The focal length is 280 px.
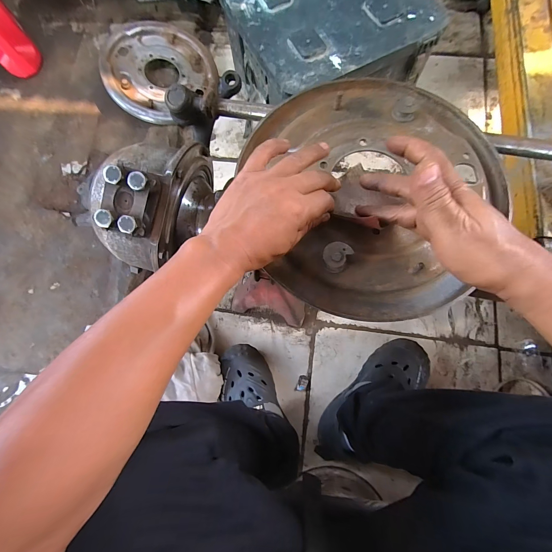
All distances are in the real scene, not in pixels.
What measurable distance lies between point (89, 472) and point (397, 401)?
1.240 ft

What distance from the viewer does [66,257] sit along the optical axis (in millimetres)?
679

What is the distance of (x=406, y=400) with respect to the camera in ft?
1.282

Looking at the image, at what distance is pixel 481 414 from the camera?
0.301m

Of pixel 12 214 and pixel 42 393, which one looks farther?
pixel 12 214

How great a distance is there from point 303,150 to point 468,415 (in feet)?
1.091

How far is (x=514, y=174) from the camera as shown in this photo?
0.572m

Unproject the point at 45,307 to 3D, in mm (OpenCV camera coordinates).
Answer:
(-548, 75, 665)

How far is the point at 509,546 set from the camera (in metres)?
0.216

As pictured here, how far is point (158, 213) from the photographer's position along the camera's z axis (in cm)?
31.1

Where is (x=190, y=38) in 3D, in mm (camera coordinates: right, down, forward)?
(-232, -647, 763)

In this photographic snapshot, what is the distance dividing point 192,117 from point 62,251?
1.686 feet

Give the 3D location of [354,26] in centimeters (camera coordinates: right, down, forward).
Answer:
(15.7, -49.9, 56.2)

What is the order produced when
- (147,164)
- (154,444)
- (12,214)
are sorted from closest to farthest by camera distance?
(154,444), (147,164), (12,214)

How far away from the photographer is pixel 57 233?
69.7 cm

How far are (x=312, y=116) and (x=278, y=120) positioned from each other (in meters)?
0.044

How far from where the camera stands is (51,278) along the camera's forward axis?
67.3 centimetres

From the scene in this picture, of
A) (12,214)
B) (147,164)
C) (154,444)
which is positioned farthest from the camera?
(12,214)

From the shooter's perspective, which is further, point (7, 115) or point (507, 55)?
point (7, 115)

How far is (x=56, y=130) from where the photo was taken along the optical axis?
0.750 meters

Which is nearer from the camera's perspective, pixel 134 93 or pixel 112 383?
pixel 112 383

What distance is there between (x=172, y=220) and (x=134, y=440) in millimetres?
223

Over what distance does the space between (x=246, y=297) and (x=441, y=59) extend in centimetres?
83.4
